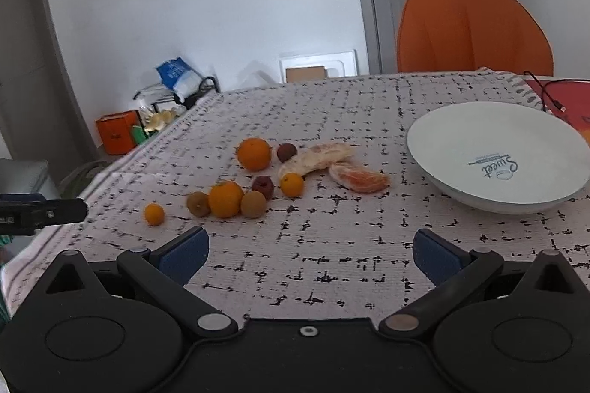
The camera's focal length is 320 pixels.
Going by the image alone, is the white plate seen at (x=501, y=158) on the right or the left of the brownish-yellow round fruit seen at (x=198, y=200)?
Right
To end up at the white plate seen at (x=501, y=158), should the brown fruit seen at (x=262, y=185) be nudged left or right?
Right
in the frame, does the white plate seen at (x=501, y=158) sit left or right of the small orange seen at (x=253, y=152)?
Right
